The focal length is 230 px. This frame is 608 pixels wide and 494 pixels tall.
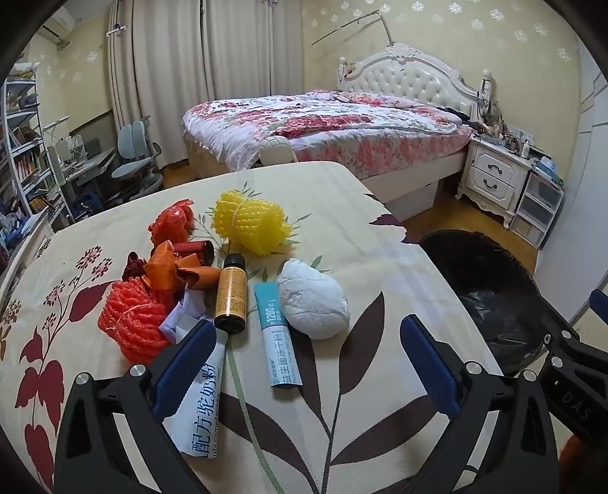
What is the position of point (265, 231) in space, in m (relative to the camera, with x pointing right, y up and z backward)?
(-0.035, 0.021, -0.201)

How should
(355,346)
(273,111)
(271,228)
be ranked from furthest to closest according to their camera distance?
1. (273,111)
2. (271,228)
3. (355,346)

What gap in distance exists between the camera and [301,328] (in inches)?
5.83

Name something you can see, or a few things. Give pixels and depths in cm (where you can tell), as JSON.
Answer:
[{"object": "white nightstand", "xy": [494, 175], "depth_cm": 121.1}, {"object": "white crumpled wad", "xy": [313, 300], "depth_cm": 14.7}, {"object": "bed", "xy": [326, 125], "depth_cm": 71.0}, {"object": "red foam net", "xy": [131, 323]}, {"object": "desk chair", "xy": [137, 164], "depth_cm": 166.8}, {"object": "teal sachet", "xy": [279, 334], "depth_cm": 15.1}]

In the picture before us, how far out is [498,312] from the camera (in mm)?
306

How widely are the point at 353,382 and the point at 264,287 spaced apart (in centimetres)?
10.4

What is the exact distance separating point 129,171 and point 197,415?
7.593 feet

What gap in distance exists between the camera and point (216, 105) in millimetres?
1542

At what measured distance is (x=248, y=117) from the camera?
905 mm

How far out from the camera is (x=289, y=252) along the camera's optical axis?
0.751 ft

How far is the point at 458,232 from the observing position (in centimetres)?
35.7

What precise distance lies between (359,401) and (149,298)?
0.549ft

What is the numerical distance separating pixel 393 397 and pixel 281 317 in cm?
9.8

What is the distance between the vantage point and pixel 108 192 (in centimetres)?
188.4

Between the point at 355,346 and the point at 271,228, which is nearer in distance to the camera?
the point at 355,346

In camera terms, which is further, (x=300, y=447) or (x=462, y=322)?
(x=462, y=322)

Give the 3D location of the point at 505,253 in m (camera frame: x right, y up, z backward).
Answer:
(0.370, 0.004, -0.314)

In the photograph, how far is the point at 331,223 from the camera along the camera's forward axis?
26.6 centimetres
